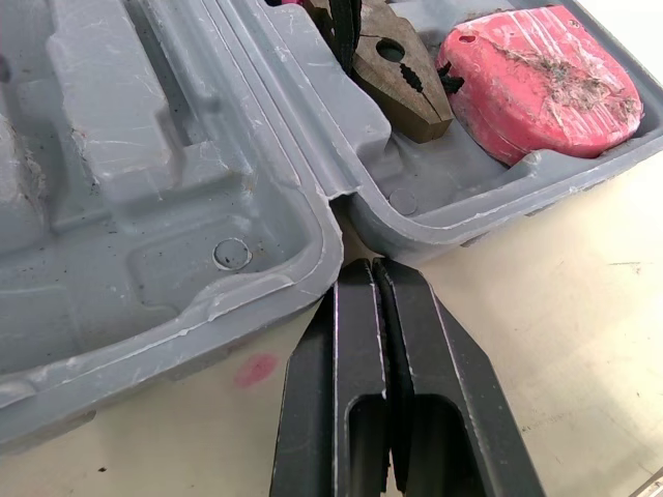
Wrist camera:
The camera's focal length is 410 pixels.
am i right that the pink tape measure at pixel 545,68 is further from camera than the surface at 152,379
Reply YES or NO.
YES
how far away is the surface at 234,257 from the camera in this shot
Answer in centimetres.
8.9 centimetres
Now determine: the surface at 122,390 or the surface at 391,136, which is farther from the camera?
the surface at 391,136
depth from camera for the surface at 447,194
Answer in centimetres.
11.0 centimetres
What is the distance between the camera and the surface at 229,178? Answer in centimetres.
9.0 centimetres
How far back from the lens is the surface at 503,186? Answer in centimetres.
10.0 centimetres
